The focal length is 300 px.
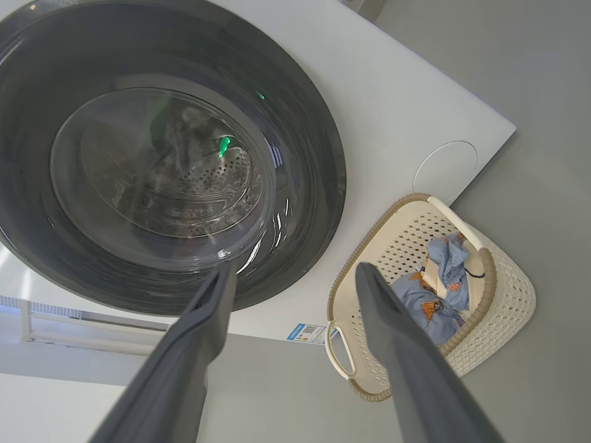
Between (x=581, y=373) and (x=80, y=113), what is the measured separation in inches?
25.16

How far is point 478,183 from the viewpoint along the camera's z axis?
0.510 metres

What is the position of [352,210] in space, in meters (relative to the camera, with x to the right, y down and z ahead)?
(0.090, -0.018, 0.487)

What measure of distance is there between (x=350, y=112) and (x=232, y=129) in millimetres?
155

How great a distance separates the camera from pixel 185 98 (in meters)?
0.363

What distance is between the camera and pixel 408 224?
0.497 m

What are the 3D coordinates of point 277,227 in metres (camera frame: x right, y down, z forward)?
(-0.026, 0.009, 0.447)

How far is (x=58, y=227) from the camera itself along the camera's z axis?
418 millimetres

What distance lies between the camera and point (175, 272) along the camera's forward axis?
1.653ft

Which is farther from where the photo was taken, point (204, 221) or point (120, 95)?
point (204, 221)

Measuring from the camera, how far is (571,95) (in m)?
0.412

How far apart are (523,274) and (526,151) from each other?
0.190 meters

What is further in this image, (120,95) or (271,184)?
(271,184)

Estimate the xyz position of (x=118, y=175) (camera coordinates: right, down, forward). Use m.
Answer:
(-0.255, -0.067, 0.430)

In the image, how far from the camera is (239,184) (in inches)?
18.66

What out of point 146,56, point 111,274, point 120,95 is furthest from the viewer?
point 111,274

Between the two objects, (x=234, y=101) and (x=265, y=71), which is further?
(x=234, y=101)

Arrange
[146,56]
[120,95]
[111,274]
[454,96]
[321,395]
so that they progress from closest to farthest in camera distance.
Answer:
[146,56] < [120,95] < [454,96] < [111,274] < [321,395]

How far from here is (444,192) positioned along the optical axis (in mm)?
504

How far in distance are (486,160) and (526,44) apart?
210 mm

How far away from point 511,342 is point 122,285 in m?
0.566

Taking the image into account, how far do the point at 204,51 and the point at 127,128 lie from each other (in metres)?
0.168

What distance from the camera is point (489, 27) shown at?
0.570m
